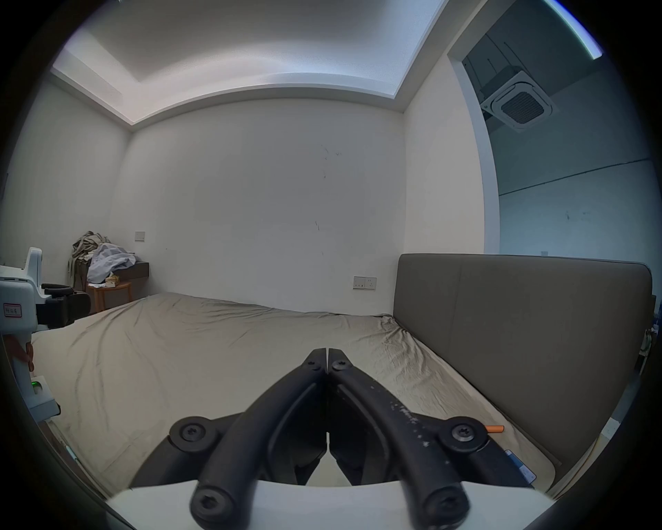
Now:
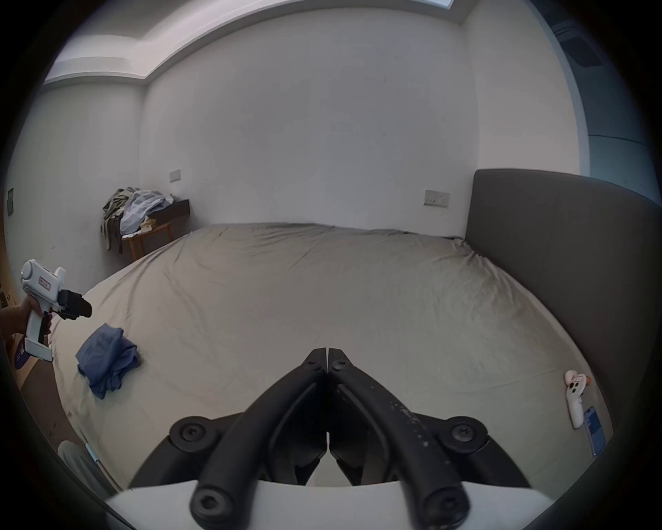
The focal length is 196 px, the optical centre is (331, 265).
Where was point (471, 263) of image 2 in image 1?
[390, 339]
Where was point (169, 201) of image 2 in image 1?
[132, 261]
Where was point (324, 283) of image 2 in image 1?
[252, 361]
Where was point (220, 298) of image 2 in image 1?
[172, 365]
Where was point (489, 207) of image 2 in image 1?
[409, 288]
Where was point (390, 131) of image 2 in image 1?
[325, 225]
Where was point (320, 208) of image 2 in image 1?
[262, 291]
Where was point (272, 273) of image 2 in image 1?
[213, 349]
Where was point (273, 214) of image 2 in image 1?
[221, 292]
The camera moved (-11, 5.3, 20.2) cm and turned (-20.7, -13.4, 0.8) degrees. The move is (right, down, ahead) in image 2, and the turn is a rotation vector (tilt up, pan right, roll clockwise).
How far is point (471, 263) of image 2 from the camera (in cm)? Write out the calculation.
Same point in image 1: (390, 339)
Lens distortion: too large to triangulate
Estimated depth: about 81.4 cm
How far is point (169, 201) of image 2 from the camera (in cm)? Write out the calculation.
Same point in image 1: (132, 261)
Lens distortion: too large to triangulate
Estimated depth: about 114.6 cm
